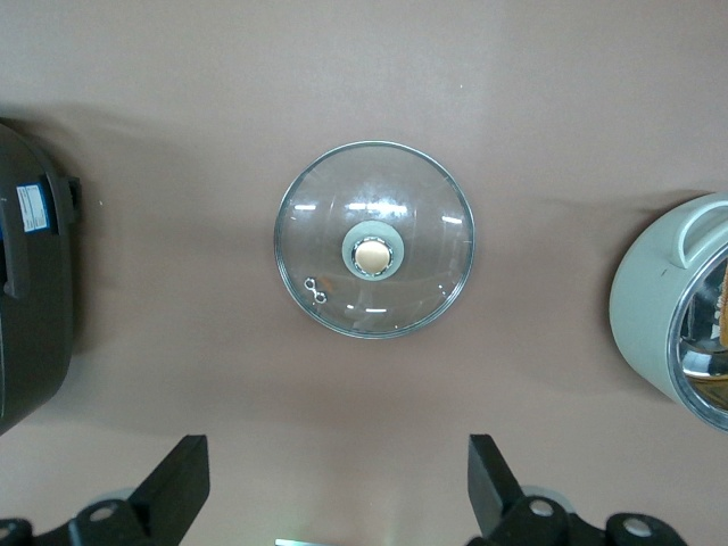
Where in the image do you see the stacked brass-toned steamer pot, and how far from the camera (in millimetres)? No stacked brass-toned steamer pot visible
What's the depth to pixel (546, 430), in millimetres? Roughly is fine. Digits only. 594
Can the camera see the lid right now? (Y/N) Y
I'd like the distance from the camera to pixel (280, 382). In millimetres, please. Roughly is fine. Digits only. 584
